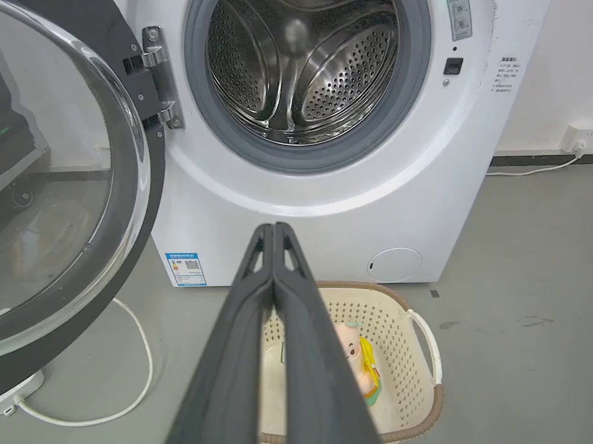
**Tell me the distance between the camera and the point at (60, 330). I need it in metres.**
The camera is 0.340 m from the point at (60, 330).

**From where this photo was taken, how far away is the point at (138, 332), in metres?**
Somewhere near 0.636 m.

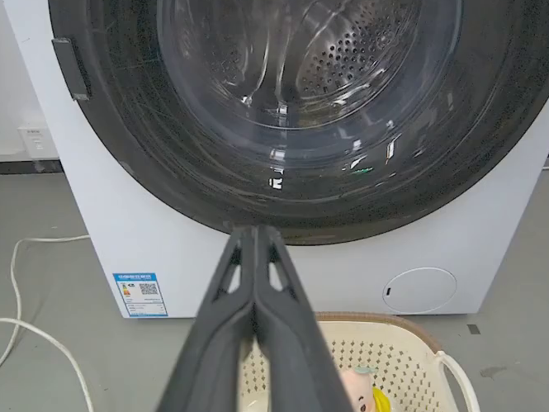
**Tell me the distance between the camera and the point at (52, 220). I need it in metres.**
The camera is 0.987 m from the point at (52, 220).

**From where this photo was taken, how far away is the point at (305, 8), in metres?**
Somewhere near 0.438 m.

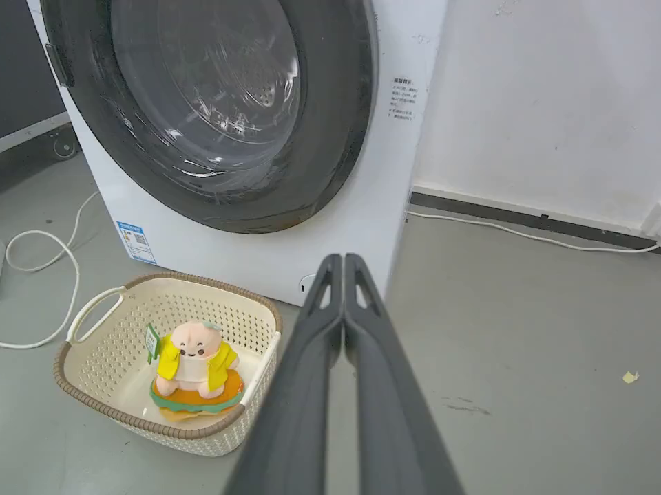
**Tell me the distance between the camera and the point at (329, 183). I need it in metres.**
The camera is 0.449 m from the point at (329, 183).

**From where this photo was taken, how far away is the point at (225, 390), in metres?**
Somewhere near 0.530 m.

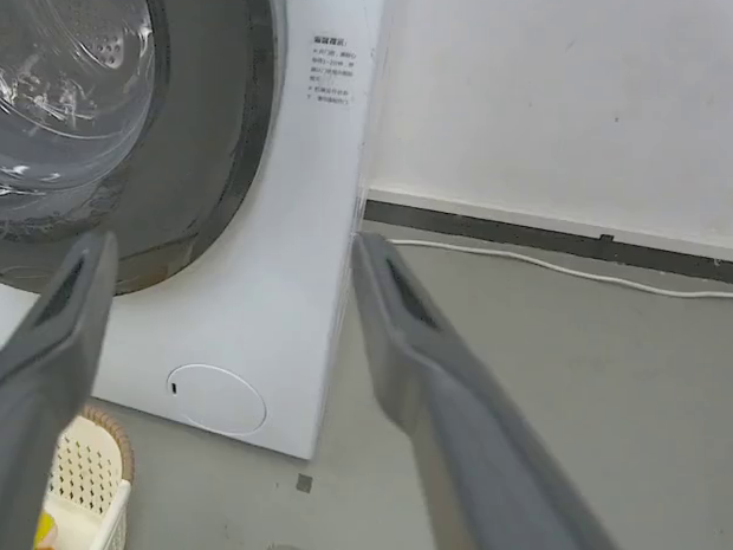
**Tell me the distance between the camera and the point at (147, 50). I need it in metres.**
The camera is 0.427 m from the point at (147, 50).

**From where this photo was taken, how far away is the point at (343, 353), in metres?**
Somewhere near 0.841 m.

